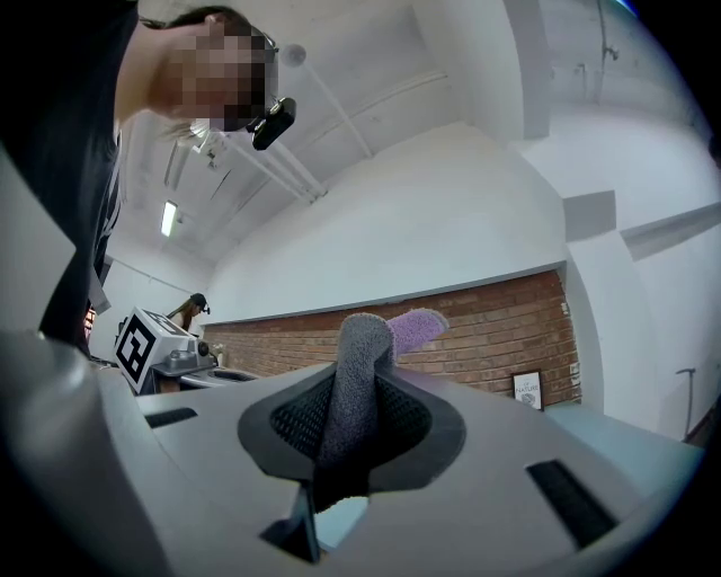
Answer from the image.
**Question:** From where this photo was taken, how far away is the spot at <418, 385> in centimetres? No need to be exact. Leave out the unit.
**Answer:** 7

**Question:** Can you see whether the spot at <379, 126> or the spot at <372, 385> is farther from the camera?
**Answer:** spot at <379, 126>

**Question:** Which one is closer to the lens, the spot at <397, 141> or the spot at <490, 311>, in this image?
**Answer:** spot at <490, 311>

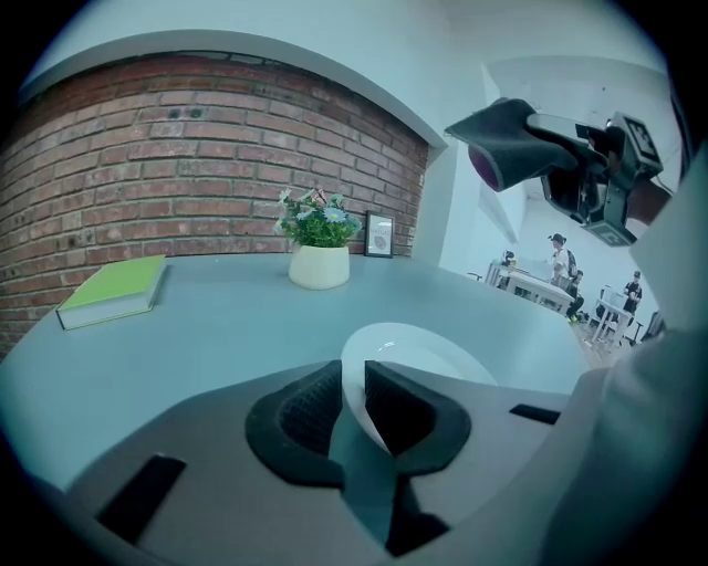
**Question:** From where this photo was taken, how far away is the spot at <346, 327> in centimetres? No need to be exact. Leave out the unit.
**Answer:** 21

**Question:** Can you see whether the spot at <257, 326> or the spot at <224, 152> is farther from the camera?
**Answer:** spot at <224, 152>

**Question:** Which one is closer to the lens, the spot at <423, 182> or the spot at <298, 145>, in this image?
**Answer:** spot at <298, 145>

